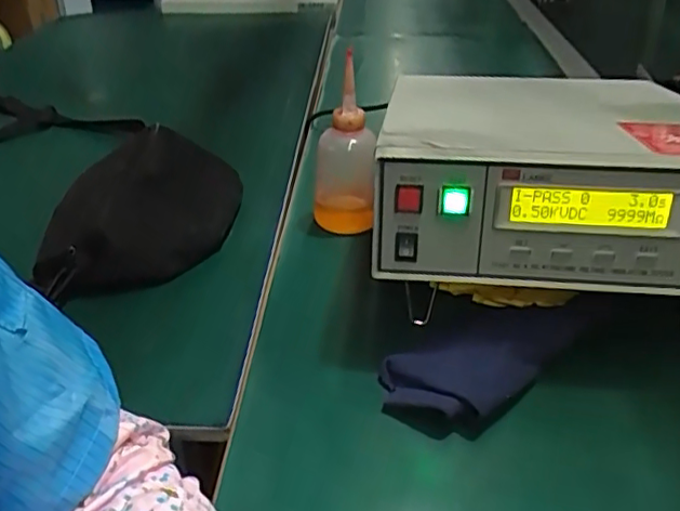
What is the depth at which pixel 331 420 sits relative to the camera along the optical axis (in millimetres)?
450

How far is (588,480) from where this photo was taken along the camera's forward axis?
0.40 meters

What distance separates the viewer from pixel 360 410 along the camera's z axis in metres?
0.45

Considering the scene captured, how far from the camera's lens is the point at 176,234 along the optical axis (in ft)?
2.02

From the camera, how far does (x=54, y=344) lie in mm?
305

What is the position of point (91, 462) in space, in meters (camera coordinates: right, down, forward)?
(-0.117, 0.097, 0.304)

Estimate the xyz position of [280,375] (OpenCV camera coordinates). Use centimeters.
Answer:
(-4.5, 9.0, 48.7)

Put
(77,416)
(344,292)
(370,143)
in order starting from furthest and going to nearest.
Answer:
(370,143)
(344,292)
(77,416)

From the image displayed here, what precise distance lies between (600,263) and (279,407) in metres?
0.24

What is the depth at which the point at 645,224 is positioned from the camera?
419mm

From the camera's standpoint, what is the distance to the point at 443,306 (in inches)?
21.42

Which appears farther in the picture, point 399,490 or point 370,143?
point 370,143

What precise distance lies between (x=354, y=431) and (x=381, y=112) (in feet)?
1.64

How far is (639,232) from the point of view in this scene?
422mm

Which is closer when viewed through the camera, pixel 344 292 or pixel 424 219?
pixel 424 219

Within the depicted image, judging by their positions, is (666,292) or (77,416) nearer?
(77,416)

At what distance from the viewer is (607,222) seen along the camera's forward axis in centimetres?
42.4

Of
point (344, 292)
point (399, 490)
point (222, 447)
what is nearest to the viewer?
point (399, 490)

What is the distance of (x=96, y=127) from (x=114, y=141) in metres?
0.04

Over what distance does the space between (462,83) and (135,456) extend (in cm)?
55.8

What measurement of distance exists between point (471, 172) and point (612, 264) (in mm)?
111

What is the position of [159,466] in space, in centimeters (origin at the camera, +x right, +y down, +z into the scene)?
(-9.1, 10.6, 32.4)

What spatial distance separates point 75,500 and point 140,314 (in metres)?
0.27
